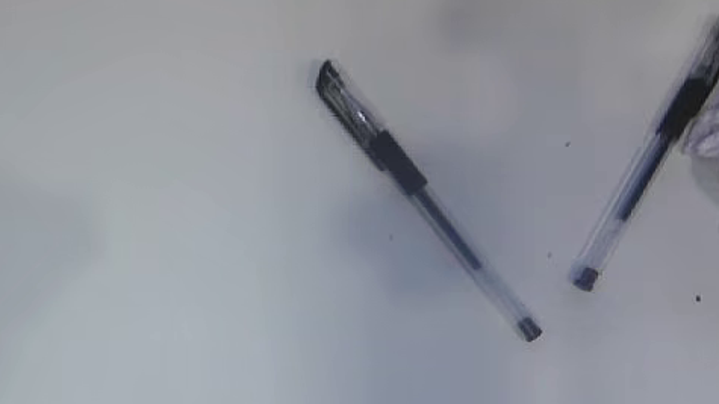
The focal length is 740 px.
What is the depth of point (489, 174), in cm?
33.6
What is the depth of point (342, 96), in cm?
32.5
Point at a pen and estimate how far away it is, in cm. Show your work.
Pixel: (344, 103)
Edge pixels: (320, 72), (536, 338)
Size in the image = sqrt((536 - 320)**2 + (338 - 72)**2) = 343 px
Real size ~ 15.0 cm
Distance = focal length * real size / size in the image = 740 * 15.0 / 343 = 32.4 cm
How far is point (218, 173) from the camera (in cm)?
31.8
